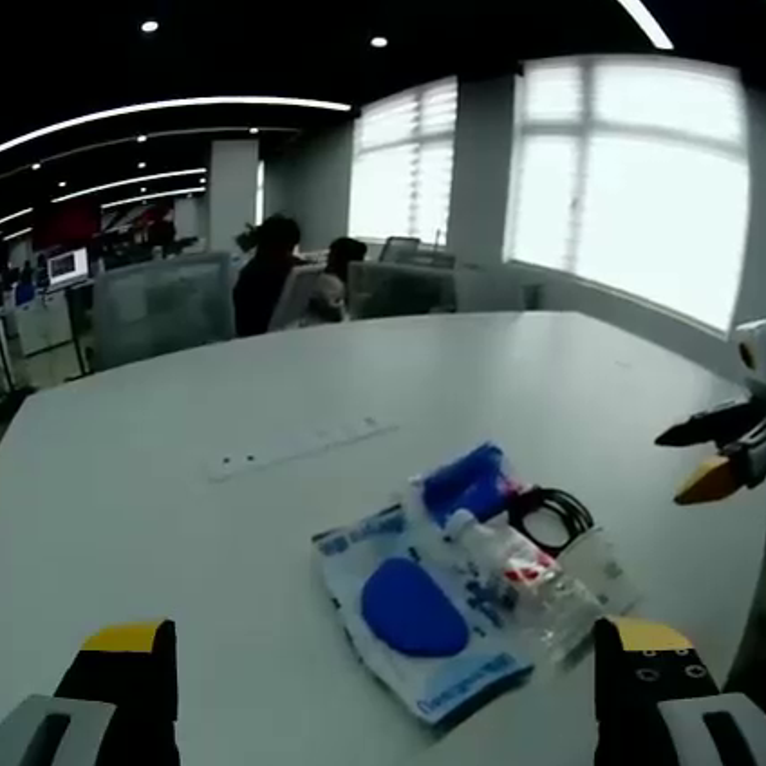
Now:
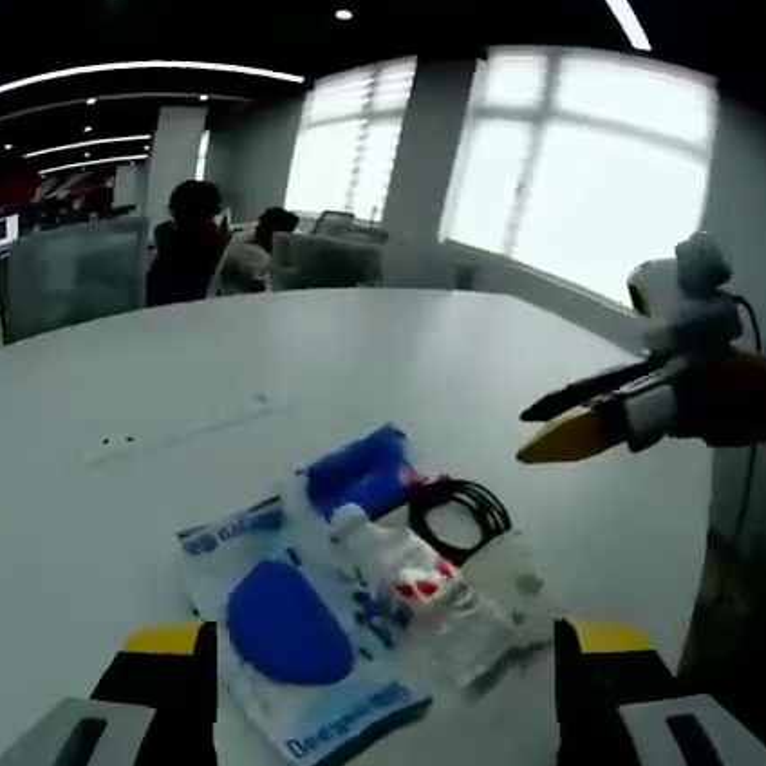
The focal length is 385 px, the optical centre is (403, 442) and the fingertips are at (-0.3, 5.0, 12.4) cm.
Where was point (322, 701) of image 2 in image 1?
[444, 669]
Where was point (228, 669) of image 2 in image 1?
[364, 645]
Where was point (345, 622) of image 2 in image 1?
[460, 606]
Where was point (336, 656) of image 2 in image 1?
[454, 633]
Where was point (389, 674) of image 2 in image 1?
[498, 647]
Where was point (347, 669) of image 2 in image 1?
[464, 643]
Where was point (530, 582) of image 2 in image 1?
[612, 569]
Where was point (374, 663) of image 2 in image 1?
[486, 639]
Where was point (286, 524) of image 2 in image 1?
[406, 528]
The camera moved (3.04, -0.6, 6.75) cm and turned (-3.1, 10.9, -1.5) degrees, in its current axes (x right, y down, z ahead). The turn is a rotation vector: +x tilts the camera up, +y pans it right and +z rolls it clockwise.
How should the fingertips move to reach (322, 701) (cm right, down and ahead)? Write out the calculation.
Same point in image 1: (444, 669)
Lens distortion: too large to triangulate
Depth by eye ≈ 20.7 cm
Right of the camera ≈ -5.3 cm
Down from the camera ≈ 17.0 cm
From the fingertips = (right, down, depth) - fingertips = (-5.3, 17.0, 20.7) - (-0.3, 5.0, 12.4) = (-5.0, 12.0, 8.3) cm
Would closing now pinch that exact spot? no
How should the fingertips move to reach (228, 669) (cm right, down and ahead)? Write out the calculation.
Same point in image 1: (364, 645)
Lens distortion: too large to triangulate
Depth by eye ≈ 21.4 cm
Right of the camera ≈ -12.2 cm
Down from the camera ≈ 15.8 cm
From the fingertips = (right, down, depth) - fingertips = (-12.2, 15.8, 21.4) - (-0.3, 5.0, 12.4) = (-11.9, 10.8, 9.0) cm
Would closing now pinch that exact spot? no
